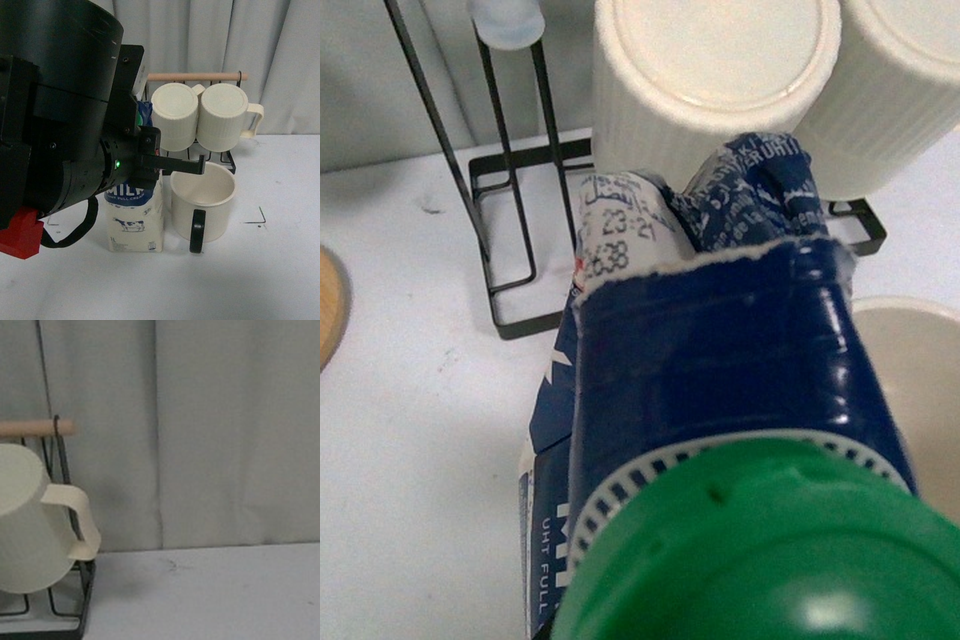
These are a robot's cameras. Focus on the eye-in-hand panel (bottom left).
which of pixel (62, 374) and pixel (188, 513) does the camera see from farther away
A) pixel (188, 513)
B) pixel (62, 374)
A) pixel (188, 513)
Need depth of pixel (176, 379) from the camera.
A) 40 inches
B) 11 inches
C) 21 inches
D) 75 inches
C) 21 inches
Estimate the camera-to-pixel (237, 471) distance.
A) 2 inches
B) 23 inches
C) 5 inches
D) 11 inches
B) 23 inches
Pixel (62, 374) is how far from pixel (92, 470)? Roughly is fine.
4 inches.
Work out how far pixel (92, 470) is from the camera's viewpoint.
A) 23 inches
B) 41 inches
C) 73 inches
A) 23 inches
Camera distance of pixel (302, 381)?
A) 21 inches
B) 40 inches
A) 21 inches
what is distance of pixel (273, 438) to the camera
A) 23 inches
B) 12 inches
A) 23 inches
